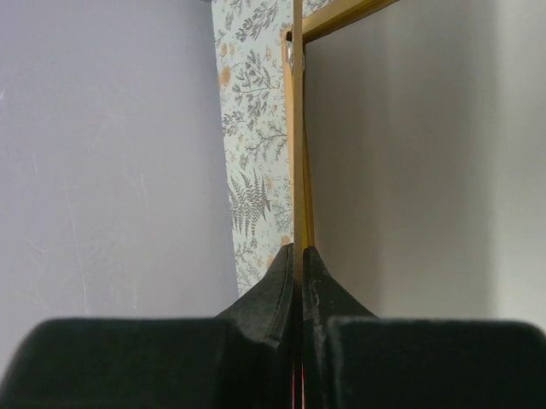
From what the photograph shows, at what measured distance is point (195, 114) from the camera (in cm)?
62.6

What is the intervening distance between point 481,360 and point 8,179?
588mm

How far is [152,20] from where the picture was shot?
23.20 inches

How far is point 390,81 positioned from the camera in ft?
0.977

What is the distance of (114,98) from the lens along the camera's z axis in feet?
1.843

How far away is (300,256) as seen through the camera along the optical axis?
12.5 centimetres

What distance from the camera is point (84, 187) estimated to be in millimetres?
541

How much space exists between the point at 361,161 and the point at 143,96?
0.396 meters

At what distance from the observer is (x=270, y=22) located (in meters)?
0.448

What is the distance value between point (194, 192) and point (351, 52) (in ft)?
1.240

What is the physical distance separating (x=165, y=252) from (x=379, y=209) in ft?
1.284

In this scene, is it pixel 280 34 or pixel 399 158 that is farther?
pixel 280 34

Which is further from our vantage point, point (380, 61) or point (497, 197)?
point (380, 61)

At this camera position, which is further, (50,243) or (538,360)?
(50,243)

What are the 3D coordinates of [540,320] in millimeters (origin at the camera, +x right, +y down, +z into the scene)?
(173, 76, 223)

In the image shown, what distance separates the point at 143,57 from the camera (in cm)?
58.3

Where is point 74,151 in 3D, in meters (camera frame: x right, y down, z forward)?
(-0.275, -0.074, 0.535)

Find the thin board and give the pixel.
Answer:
(298,128)
